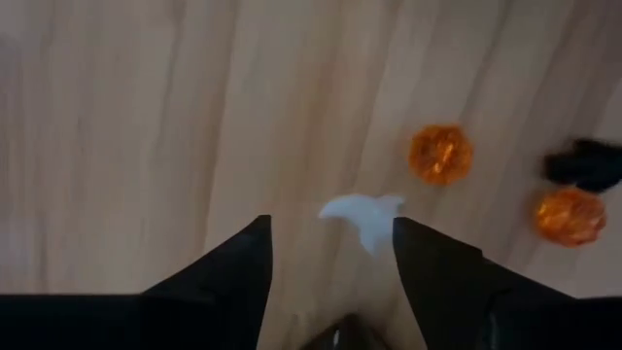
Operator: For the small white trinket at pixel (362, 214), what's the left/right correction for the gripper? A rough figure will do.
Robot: 1 cm to the right
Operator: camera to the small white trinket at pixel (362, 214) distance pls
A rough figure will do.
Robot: approximately 13 cm
